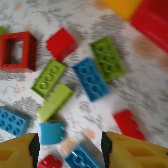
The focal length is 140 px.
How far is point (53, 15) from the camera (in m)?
0.261
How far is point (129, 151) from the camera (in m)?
0.069
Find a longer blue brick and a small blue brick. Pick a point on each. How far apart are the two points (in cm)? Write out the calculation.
Longer blue brick: pixel (85, 159), depth ~ 19.6 cm
Small blue brick: pixel (51, 132), depth ~ 20.8 cm
Difference across the image ~ 6.0 cm
Depth difference = 20.8 - 19.6 = 1.2 cm
Distance = sqrt(difference across the image**2 + depth difference**2) = sqrt(6.0**2 + 1.2**2) = 6.1 cm
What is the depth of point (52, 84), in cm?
23.1
